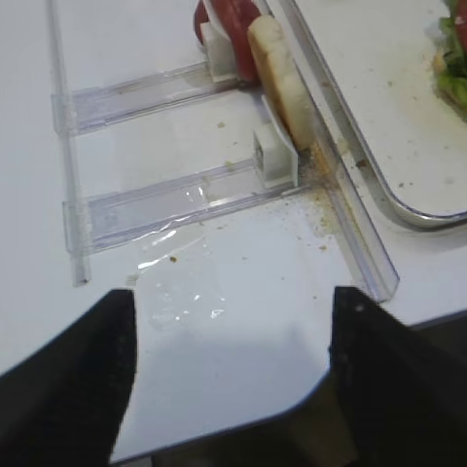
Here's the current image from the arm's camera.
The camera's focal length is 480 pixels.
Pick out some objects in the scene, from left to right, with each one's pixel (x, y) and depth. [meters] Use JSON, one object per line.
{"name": "salami slice", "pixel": [201, 17], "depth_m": 0.354}
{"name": "red tomato", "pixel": [235, 17], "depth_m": 0.317}
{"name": "bread slice", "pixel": [283, 85], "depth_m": 0.257}

